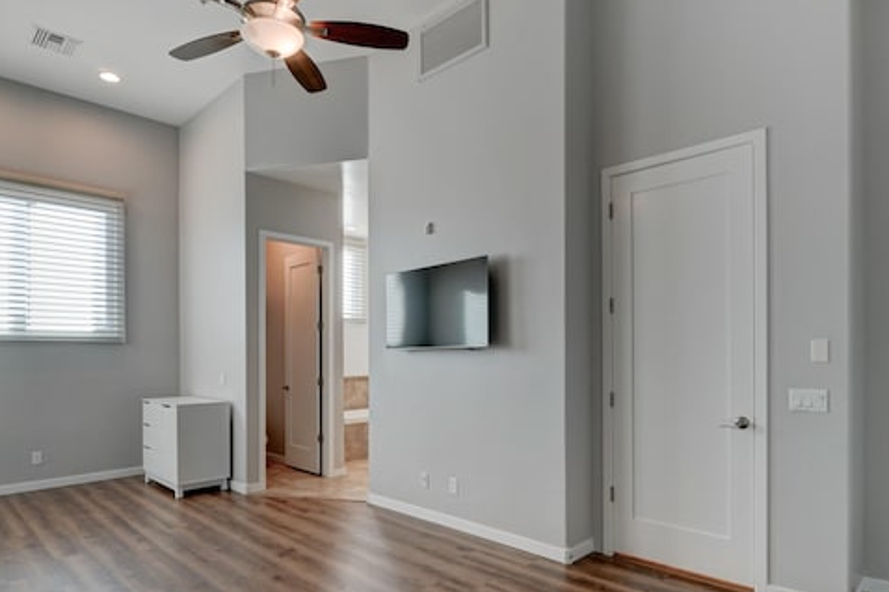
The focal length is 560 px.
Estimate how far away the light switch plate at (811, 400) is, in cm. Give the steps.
Opposite edges: (787, 400), (829, 401)
Physical span ~ 20.7 cm
Span in the image = sqrt((829 - 787)**2 + (401 - 400)**2) = 42 px
Depth = focal length * physical span / span in the image = 560 * 20.7 / 42 = 276.0 cm
